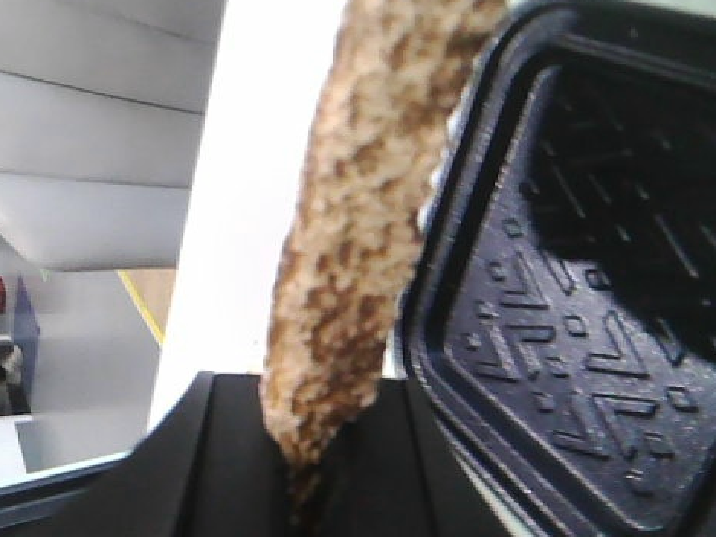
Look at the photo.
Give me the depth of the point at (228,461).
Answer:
92mm
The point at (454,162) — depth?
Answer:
241mm
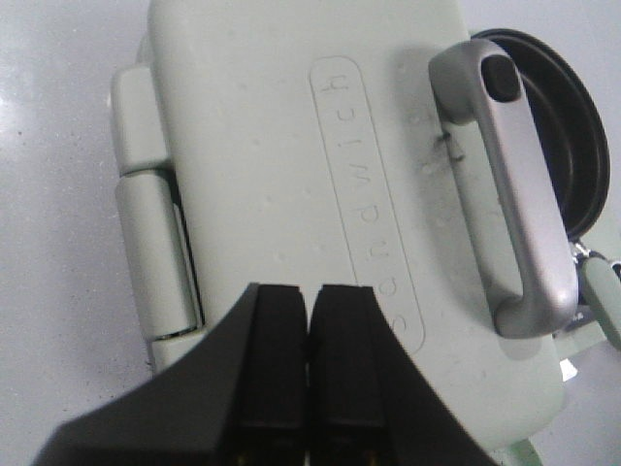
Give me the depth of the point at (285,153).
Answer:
222mm
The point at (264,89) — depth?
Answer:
225mm
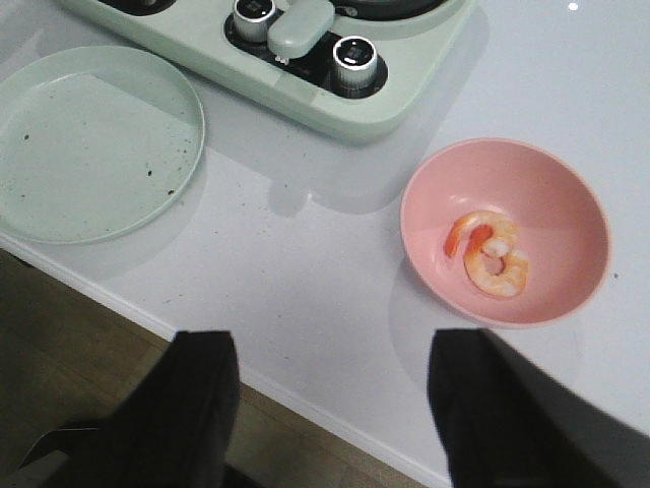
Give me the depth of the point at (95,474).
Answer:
72mm
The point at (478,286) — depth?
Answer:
357mm
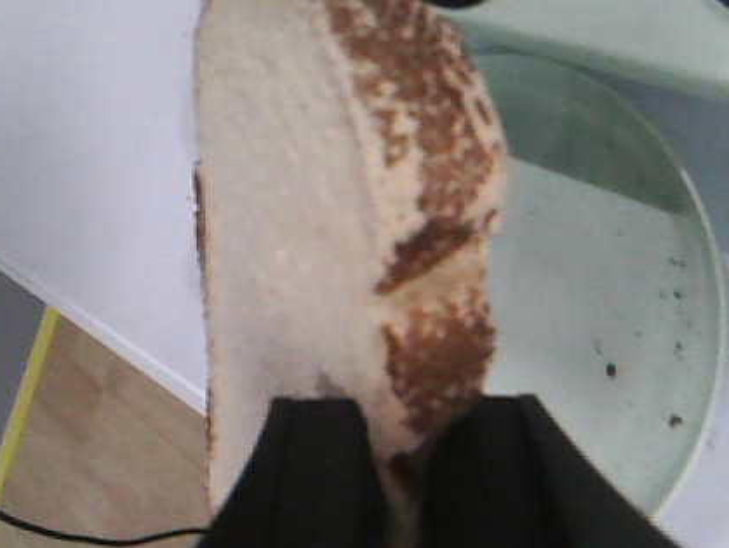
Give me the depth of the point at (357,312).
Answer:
102mm
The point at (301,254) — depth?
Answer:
114mm
